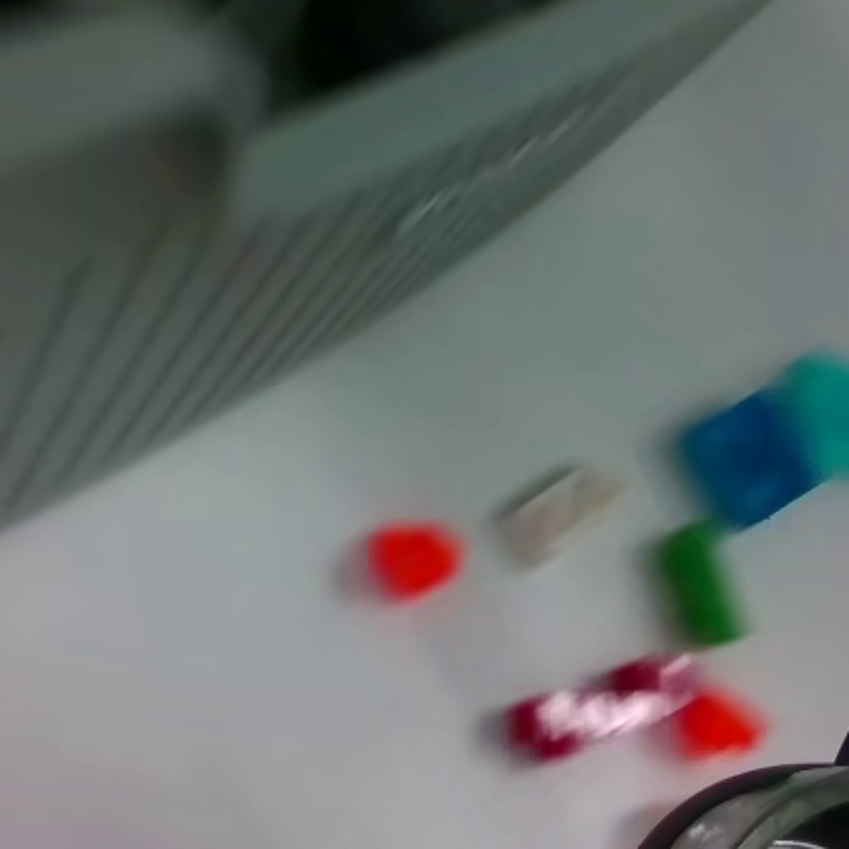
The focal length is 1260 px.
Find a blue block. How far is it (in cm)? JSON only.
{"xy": [744, 454], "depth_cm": 35.6}
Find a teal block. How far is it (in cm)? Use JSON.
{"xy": [839, 398], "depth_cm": 37.8}
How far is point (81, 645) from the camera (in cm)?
27.4
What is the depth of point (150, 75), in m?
0.102
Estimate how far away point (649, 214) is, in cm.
38.9
